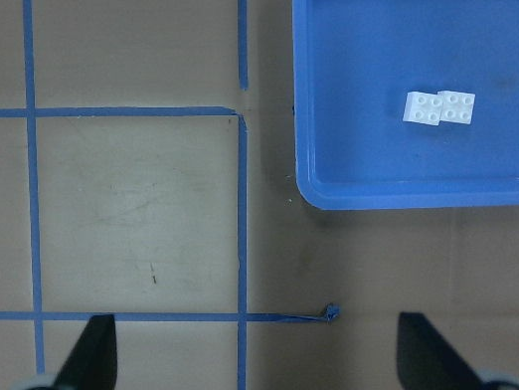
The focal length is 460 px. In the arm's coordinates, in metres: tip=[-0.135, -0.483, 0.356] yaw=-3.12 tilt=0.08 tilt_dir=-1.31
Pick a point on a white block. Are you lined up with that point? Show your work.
White block: at (423, 108)
Spot straight below the gripper: (243, 190)
Offset right in the picture ~ 0.193 m
Offset up in the picture ~ 0.087 m
Picture right, in the arm's axes = (cos(yaw), sin(yaw)) = (cos(-3.12), sin(-3.12)) = (-1.000, -0.022)
Picture up, in the arm's axes = (-sin(yaw), cos(yaw)) = (0.022, -1.000)
Move = offset right * picture right + offset up * picture up = 0.193 * (-1.000, -0.022) + 0.087 * (0.022, -1.000) = (-0.191, -0.091) m
Goal = tip + move = (-0.135, -0.483) + (-0.191, -0.091) = (-0.326, -0.574) m
Length of the move = sqrt((-0.191)**2 + (-0.091)**2) = 0.212 m
Lined up (within 0.02 m)? 0.212 >= 0.02, so no
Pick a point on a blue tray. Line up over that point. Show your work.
Blue tray: at (392, 24)
Spot straight below the gripper: (243, 190)
Offset right in the picture ~ 0.166 m
Offset up in the picture ~ 0.180 m
Picture right, in the arm's axes = (cos(yaw), sin(yaw)) = (cos(-3.12), sin(-3.12)) = (-1.000, -0.022)
Picture up, in the arm's axes = (-sin(yaw), cos(yaw)) = (0.022, -1.000)
Move = offset right * picture right + offset up * picture up = 0.166 * (-1.000, -0.022) + 0.180 * (0.022, -1.000) = (-0.162, -0.184) m
Goal = tip + move = (-0.135, -0.483) + (-0.162, -0.184) = (-0.297, -0.667) m
Length of the move = sqrt((-0.162)**2 + (-0.184)**2) = 0.245 m
Lined up already (within 0.02 m)? 0.245 >= 0.02, so no
